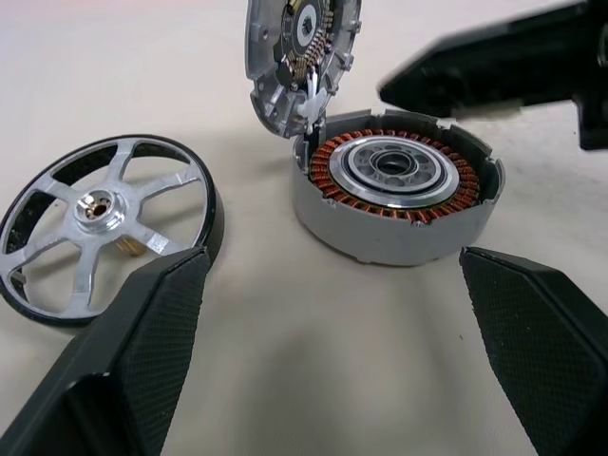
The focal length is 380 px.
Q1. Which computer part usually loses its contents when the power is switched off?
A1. RAM

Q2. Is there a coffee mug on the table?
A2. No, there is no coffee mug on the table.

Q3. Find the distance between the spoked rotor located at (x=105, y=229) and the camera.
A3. About 131 millimeters.

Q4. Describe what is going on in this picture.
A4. Parts of a motor or actuator that has been taken apart are on a pale tabletop. A spoked wheel-like part is on the left, and an open grey casing with copper windings is further back, with another part tilted up beside it. Dark gripper fingers reach in from the edges of the view.

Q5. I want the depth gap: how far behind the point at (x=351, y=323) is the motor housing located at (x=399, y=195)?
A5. About 21 millimeters.

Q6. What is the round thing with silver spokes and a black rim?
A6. A spoked motor rotor

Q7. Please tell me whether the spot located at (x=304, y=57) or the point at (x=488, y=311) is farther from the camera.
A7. The spot located at (x=304, y=57).

